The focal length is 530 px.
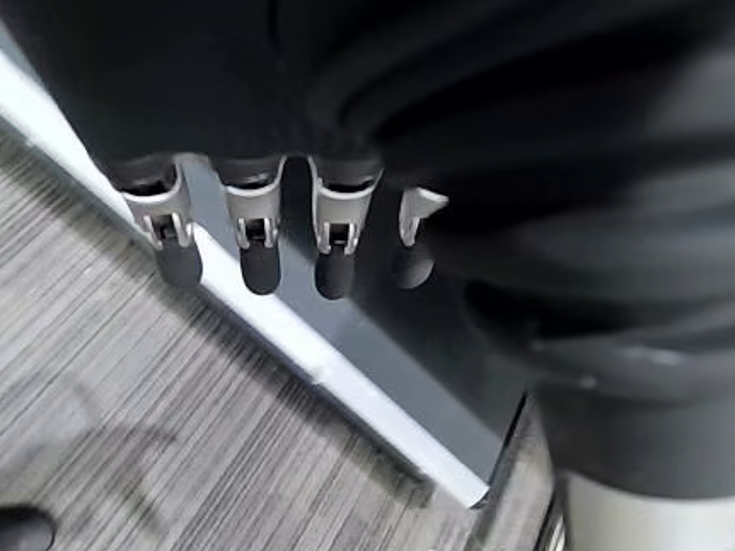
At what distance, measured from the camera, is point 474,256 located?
0.07m

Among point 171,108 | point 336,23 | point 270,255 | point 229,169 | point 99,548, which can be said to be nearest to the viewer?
point 336,23

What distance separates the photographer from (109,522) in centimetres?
51.6

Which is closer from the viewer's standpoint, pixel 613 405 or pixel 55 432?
pixel 613 405

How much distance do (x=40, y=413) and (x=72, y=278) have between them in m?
0.15

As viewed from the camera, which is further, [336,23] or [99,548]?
[99,548]

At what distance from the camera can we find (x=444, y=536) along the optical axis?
71.8cm

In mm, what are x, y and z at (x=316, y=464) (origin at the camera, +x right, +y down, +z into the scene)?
(-66, 244, 654)

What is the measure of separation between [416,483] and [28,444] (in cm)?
48.8

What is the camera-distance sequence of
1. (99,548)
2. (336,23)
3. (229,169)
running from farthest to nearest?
(99,548), (229,169), (336,23)

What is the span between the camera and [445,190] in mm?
70

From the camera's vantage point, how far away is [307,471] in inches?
25.39

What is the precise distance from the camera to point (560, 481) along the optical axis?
0.08m

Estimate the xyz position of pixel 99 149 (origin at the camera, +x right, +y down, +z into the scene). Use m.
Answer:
(-0.046, -0.021, 0.093)

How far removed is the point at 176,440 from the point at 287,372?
164 mm

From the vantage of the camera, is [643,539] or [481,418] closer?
[643,539]

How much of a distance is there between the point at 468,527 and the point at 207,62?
795 mm

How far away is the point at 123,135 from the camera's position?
8.8 cm

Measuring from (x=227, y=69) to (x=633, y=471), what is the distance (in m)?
0.07

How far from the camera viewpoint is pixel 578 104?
0.178 ft

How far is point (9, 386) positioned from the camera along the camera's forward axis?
0.51m

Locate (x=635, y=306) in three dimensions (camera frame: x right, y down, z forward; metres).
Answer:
(0.029, 0.004, 0.061)
